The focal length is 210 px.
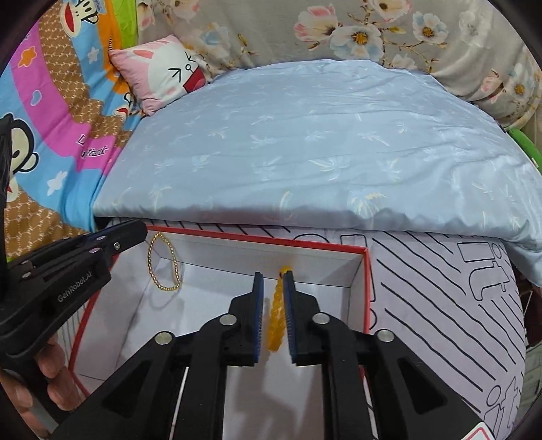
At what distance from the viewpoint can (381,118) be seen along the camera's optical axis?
1.060ft

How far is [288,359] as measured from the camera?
0.489ft

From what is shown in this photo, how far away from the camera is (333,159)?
0.250 meters

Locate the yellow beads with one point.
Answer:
(276,322)

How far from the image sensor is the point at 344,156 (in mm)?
250

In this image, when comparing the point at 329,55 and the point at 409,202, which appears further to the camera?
the point at 329,55

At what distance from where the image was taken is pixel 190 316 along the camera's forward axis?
18.5cm

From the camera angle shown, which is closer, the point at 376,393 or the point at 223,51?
the point at 376,393

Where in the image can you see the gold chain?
(163, 267)

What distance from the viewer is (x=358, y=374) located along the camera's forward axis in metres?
0.046

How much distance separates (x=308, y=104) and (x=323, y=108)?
0.135 ft

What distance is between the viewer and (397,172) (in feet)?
0.718

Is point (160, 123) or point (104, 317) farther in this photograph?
point (160, 123)

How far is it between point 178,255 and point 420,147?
37.7 centimetres

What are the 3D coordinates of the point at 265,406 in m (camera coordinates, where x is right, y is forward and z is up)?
(-0.005, 0.124, -0.145)

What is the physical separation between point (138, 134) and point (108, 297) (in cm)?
50.6

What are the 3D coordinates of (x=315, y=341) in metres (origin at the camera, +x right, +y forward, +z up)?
(0.015, 0.067, -0.041)

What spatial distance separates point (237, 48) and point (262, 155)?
769 mm

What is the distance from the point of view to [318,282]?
184mm

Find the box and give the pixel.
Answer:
[359, 271]
